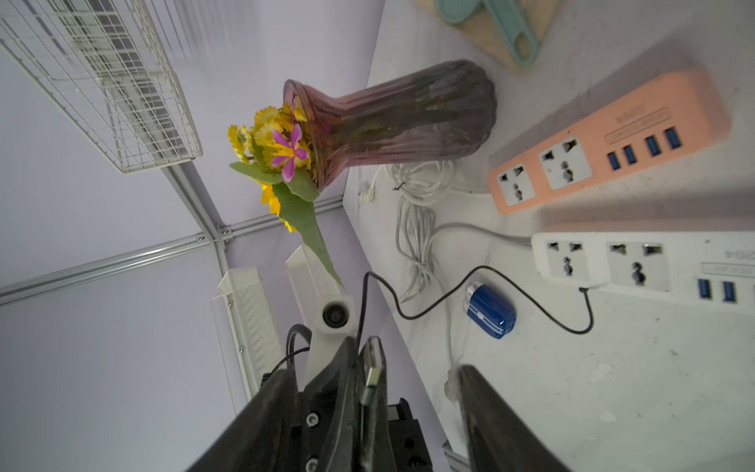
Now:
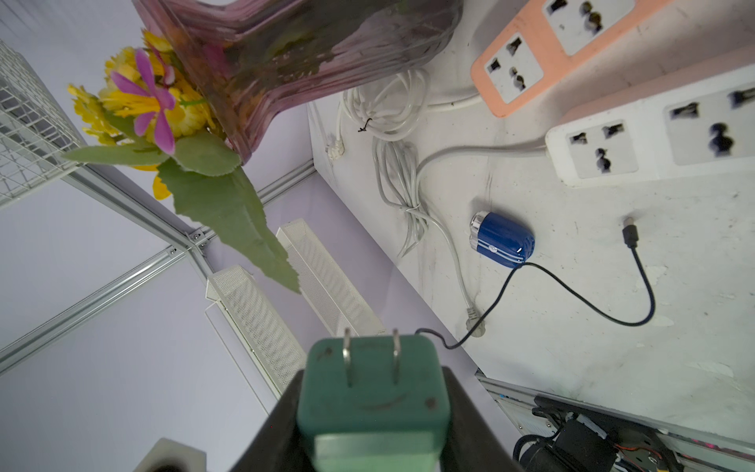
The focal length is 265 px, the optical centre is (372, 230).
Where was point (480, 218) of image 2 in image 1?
[475, 287]
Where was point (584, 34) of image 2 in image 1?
[562, 179]
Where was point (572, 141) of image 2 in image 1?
[549, 246]
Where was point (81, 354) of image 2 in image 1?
[92, 304]
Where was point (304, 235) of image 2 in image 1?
[318, 259]
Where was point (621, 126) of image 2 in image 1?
[580, 246]
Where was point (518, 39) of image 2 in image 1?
[521, 167]
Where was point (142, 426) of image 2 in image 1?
[119, 391]
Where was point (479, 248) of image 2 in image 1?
[469, 312]
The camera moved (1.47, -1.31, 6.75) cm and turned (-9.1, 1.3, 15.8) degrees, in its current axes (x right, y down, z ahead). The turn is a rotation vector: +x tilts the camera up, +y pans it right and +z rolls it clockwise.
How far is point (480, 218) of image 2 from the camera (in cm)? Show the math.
Same point in image 1: (475, 287)
Lens distortion: small
Without the rotation = (475, 287) rotated by (9.1, -1.3, -15.8) degrees = (473, 216)
Shift in x = 473 − 480 = -7 px, too small to triangulate
Estimated depth ≈ 32.4 cm
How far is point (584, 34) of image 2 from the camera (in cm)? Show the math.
Same point in image 1: (562, 179)
Lens distortion: small, but non-square pixels can throw off triangulation
Estimated depth ≈ 15.2 cm
